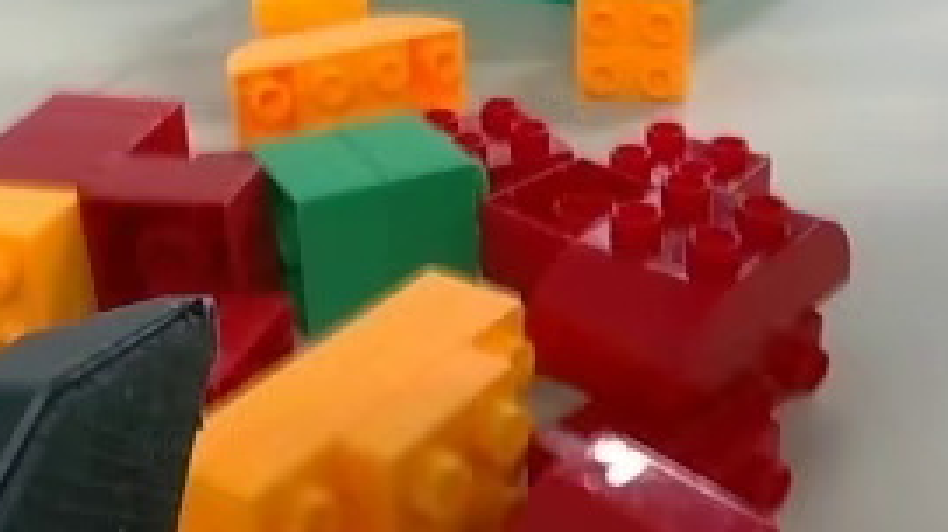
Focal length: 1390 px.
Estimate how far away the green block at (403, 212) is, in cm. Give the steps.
Physical size ~ 4.4 cm
Opposite edges: (277, 242), (485, 193)
Size in the image = sqrt((485 - 277)**2 + (242 - 193)**2) = 214 px
Depth = focal length * physical size / size in the image = 1390 * 4.4 / 214 = 28.6 cm
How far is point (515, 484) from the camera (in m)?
0.221
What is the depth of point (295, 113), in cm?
35.9
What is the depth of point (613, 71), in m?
0.421
